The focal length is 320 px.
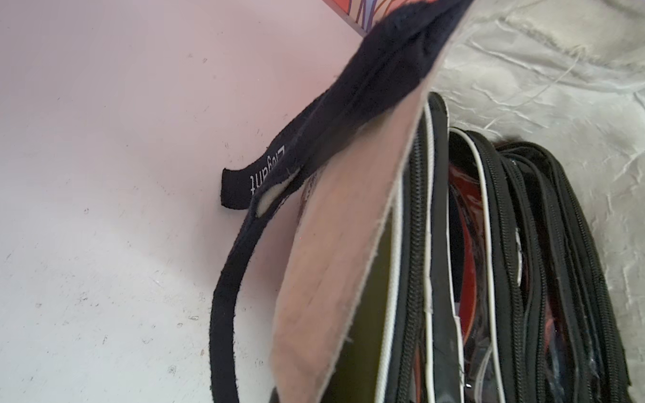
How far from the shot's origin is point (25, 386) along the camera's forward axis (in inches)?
7.10

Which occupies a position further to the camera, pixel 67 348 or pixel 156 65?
pixel 156 65

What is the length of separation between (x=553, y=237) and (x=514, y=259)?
4.3 centimetres

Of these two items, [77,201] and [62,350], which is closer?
[62,350]

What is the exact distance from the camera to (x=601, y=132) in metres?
0.231

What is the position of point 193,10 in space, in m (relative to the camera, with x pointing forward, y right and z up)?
(0.328, -0.134, 0.182)

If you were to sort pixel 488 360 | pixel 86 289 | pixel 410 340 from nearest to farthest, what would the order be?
pixel 410 340 < pixel 488 360 < pixel 86 289

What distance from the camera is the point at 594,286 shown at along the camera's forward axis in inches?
9.00

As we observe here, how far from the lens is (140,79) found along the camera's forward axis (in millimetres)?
278

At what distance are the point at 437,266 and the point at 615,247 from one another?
17.3 centimetres

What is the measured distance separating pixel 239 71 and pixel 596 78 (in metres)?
0.281

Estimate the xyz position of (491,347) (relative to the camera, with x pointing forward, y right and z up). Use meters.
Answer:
(0.182, 0.091, -0.076)

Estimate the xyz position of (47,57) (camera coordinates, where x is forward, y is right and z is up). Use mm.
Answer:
(242, -223, 109)

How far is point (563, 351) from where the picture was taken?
0.208 m

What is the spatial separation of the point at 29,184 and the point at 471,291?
307 mm

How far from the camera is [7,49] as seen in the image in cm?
23.0

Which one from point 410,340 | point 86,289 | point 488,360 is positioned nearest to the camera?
point 410,340

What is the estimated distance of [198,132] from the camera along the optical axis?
0.293 meters

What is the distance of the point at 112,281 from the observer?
0.732 feet

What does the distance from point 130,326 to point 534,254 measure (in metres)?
0.280

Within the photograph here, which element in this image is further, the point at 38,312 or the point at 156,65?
the point at 156,65

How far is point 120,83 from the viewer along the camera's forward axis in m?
0.268

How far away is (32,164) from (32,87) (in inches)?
2.35
